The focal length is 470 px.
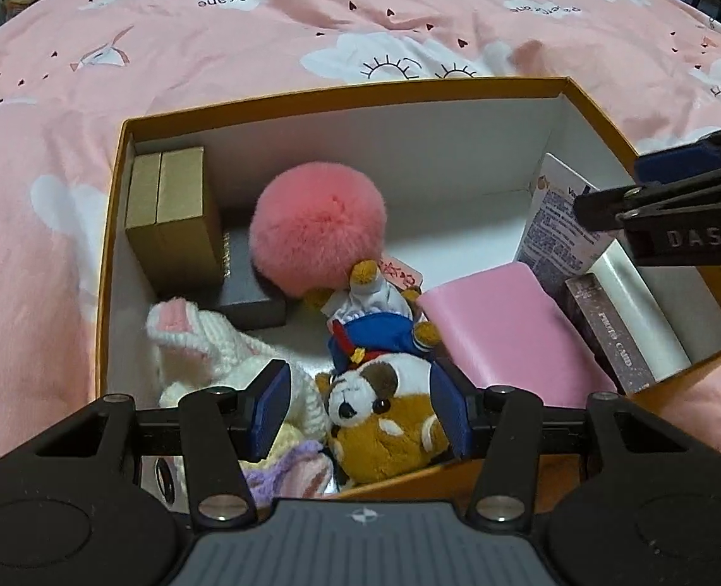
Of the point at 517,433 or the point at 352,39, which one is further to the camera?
the point at 352,39

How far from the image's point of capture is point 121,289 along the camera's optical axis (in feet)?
0.615

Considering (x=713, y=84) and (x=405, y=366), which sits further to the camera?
(x=713, y=84)

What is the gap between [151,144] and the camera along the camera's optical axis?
0.784ft

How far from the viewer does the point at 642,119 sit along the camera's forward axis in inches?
13.69

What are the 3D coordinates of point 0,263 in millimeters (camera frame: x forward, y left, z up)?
(198, 189, 12)

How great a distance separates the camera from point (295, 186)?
252 mm

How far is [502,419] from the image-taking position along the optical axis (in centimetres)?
9.0

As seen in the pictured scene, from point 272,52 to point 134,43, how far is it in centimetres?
21.6

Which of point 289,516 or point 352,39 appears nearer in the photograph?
point 289,516

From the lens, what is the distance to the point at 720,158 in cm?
15.4

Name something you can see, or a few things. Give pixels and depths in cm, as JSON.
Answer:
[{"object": "brown box", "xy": [174, 214], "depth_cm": 21.7}, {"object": "pink case", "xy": [512, 334], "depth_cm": 23.6}, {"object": "pink pompom", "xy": [316, 228], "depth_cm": 24.1}, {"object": "open orange-rimmed box", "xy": [349, 91], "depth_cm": 24.7}, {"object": "red-panda plush", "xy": [386, 404], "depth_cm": 20.5}, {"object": "pink cloud-print duvet", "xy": [297, 19], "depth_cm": 56.4}]

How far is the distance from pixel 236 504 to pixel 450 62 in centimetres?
48.7

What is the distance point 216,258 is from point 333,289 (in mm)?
65

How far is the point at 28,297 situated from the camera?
0.203 m

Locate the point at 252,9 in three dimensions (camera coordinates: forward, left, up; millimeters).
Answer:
(580, 155, 401)

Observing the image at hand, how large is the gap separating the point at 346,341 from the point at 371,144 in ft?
0.409

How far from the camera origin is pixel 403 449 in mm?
194
